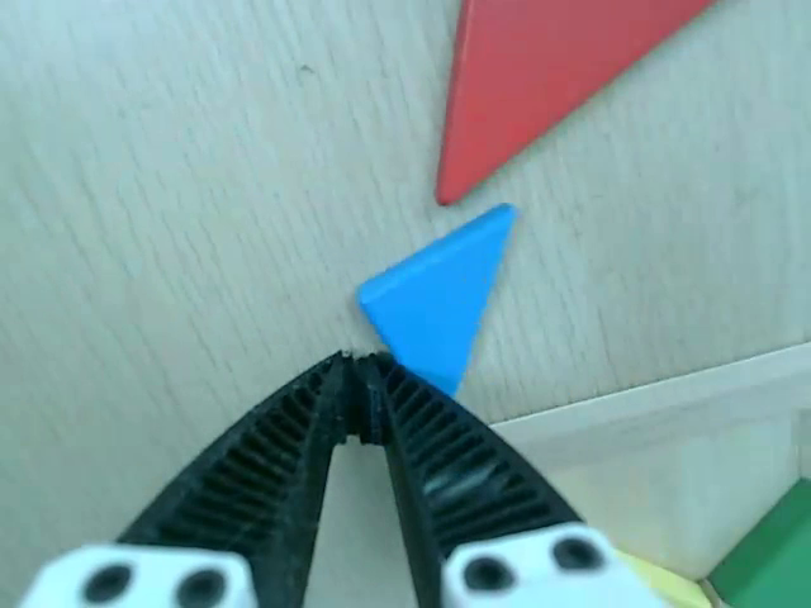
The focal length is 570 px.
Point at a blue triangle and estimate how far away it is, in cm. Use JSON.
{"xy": [437, 298], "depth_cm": 11.4}
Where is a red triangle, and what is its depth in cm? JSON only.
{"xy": [544, 76], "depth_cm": 10.2}
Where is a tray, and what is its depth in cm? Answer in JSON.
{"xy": [710, 381], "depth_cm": 12.5}
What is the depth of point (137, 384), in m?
0.12
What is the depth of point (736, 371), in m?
0.12
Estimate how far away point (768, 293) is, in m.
0.12
